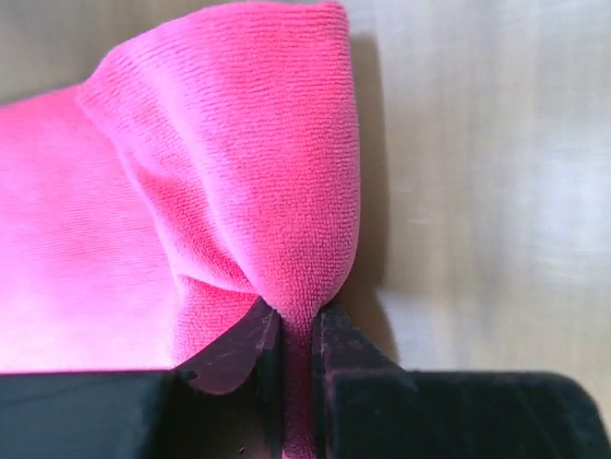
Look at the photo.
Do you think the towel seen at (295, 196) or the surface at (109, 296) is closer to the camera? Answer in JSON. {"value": "towel seen at (295, 196)"}
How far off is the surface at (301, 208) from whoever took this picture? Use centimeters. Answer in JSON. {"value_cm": 11.6}
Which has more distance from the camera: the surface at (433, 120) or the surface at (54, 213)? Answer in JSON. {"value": "surface at (54, 213)"}
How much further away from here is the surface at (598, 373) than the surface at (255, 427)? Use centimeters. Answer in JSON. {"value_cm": 8.0}
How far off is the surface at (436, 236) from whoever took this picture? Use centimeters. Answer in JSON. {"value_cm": 14.6}
